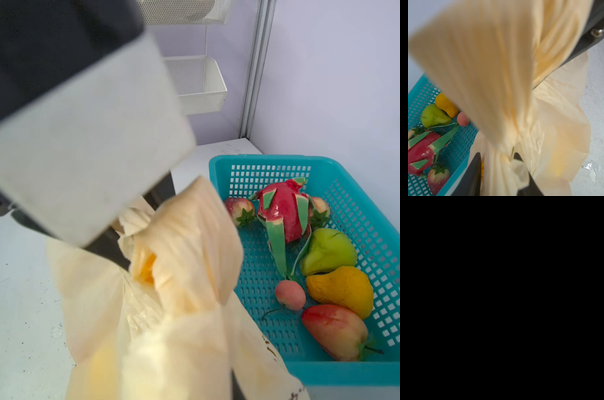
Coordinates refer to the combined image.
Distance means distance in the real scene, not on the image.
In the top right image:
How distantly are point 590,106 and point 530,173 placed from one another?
0.228m

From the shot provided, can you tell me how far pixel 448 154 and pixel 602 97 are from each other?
1.486 ft

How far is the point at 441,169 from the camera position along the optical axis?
0.976 feet

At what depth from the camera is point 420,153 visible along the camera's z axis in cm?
27.4

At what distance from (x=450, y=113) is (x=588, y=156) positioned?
0.381m

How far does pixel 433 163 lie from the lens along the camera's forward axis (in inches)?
11.84

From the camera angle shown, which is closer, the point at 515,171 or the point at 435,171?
the point at 515,171

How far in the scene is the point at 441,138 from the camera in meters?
0.303

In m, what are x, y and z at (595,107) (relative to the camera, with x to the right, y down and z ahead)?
(0.215, 0.022, 0.284)

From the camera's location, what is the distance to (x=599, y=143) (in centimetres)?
26.7

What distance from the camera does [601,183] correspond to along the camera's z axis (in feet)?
0.824

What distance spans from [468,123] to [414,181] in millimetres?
215

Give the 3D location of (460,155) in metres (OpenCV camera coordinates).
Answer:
(-0.140, 0.164, 0.329)

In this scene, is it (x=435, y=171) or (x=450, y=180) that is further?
(x=435, y=171)

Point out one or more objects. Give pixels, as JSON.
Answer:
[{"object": "tight twist", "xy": [505, 149]}]

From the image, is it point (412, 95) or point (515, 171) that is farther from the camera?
point (412, 95)

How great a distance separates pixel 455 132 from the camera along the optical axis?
1.093 ft

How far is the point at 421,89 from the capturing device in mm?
311
